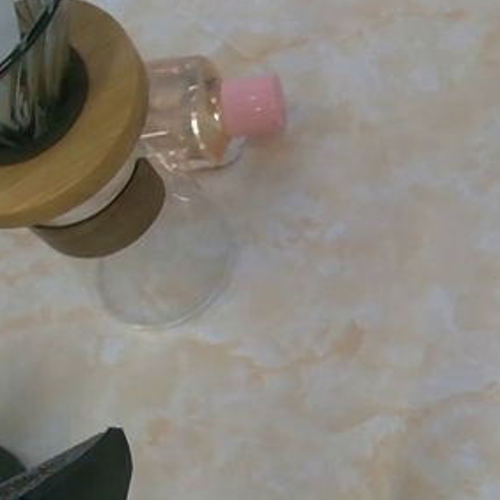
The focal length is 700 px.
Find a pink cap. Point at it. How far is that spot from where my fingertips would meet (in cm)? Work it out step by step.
Where the fingertips would meet: at (333, 447), depth ≈ 14.9 cm
Pink cap: at (254, 109), depth ≈ 38.1 cm
Ahead = object depth - fingertip depth = 38.1 - 14.9 = 23.2 cm
Right of the fingertips ≈ -4.9 cm
Down from the fingertips ≈ -15.4 cm
Distance = √(ahead² + right² + down²) = √(23.2² + (-4.9)² + (-15.4)²) = 28.3 cm
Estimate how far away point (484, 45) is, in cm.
41.6
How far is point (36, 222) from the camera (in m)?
0.259
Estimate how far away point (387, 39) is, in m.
0.427
